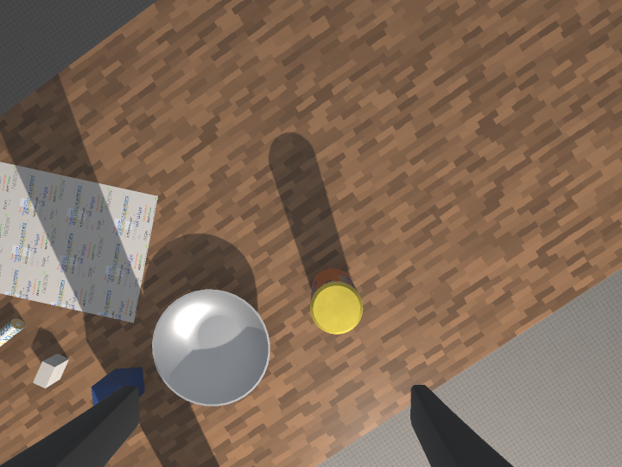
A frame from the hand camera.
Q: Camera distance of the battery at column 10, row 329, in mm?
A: 522 mm
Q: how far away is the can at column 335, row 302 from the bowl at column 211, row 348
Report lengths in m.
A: 0.250 m
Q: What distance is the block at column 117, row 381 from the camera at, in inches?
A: 19.4 in
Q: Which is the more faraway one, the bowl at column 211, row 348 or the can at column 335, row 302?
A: The bowl
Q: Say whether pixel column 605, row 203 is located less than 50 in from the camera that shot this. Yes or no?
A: Yes
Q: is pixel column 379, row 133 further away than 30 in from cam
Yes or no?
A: No
